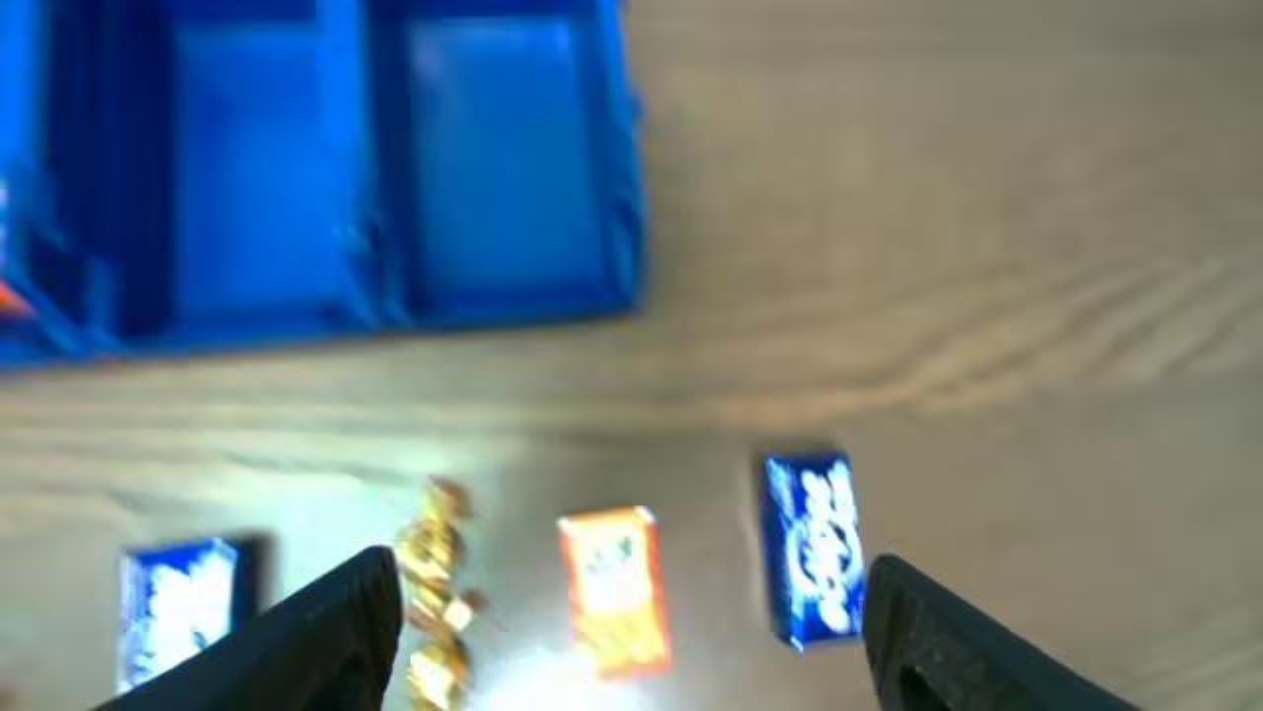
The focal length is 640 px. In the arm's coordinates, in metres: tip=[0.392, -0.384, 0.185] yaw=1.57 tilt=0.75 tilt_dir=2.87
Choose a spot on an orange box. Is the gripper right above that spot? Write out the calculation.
Orange box: pixel (614, 589)
Spot straight below the gripper: (539, 542)
Offset right in the picture ≈ 0.033 m
Offset up in the picture ≈ -0.019 m
Picture right, in the arm's axes = (cos(yaw), sin(yaw)) = (cos(1.57), sin(1.57)) = (0.001, 1.000)
Picture up, in the arm's axes = (-sin(yaw), cos(yaw)) = (-1.000, 0.001)
Move = offset right · picture right + offset up · picture up = 0.033 · (0.001, 1.000) + (-0.019) · (-1.000, 0.001) = (0.019, 0.033) m
Target = tip + move = (0.392, -0.384) + (0.019, 0.033) = (0.411, -0.351) m
Distance to move = √(0.019² + 0.033²) = 0.038 m
Lined up (within 0.02 m)? 0.038 ≥ 0.02, so no
